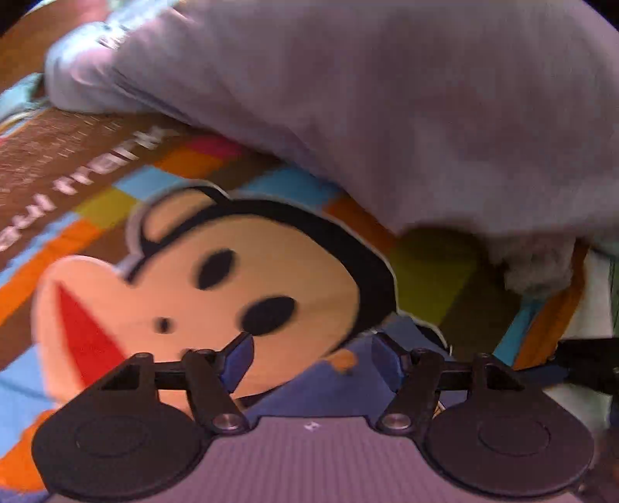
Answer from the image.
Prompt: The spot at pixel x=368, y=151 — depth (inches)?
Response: 7.5 inches

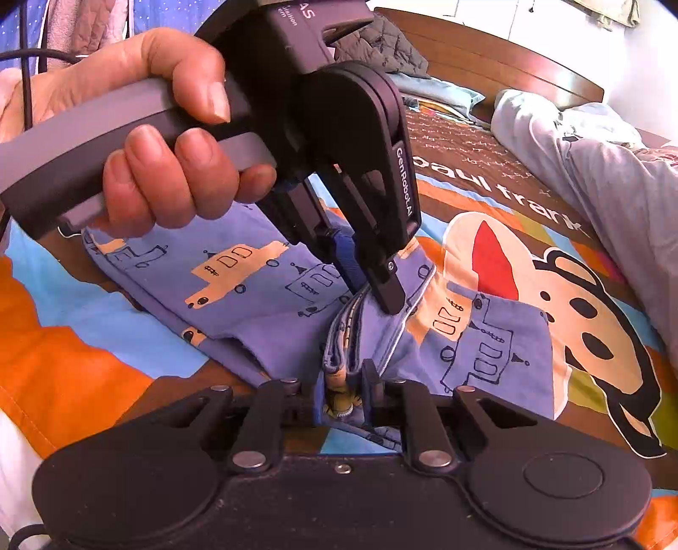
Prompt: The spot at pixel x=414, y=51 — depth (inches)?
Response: 52.5 inches

